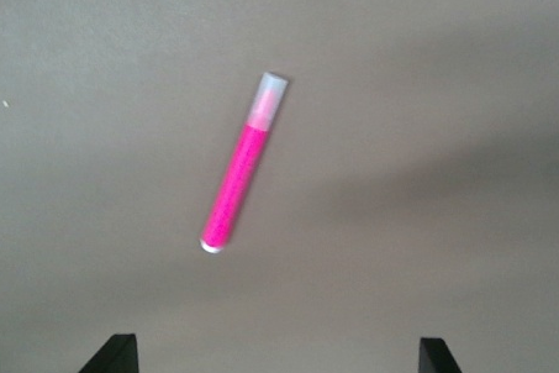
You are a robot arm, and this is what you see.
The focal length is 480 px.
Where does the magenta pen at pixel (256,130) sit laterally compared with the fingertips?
2.7 centimetres left

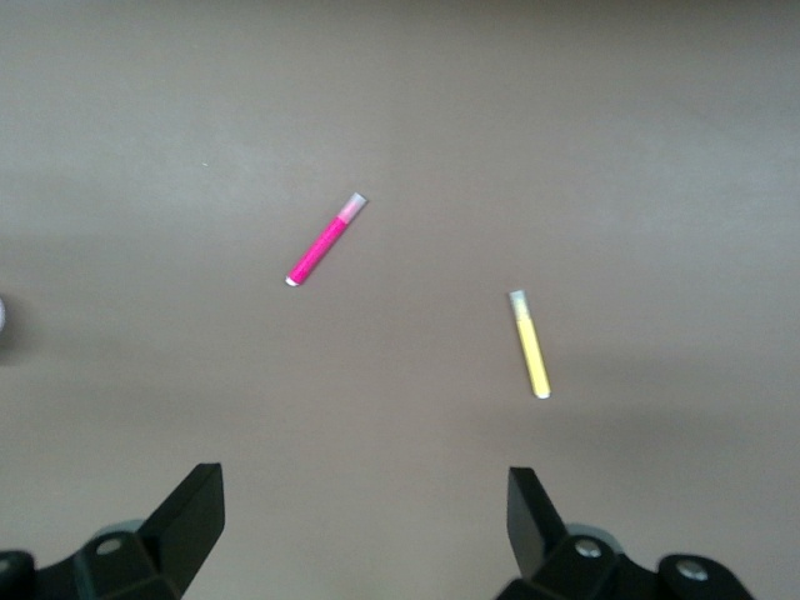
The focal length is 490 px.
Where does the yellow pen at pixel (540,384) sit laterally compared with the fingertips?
17.7 centimetres right

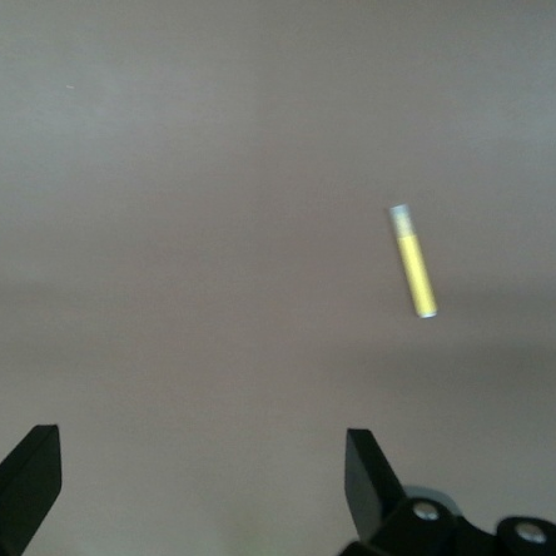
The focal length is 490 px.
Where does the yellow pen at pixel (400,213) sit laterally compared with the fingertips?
19.3 centimetres right

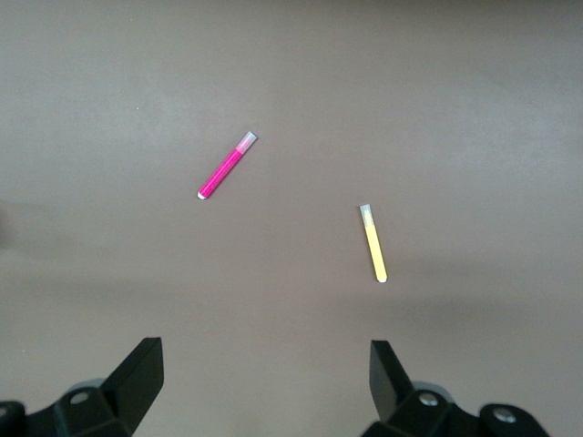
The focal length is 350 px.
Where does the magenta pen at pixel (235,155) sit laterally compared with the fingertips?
7.8 centimetres left

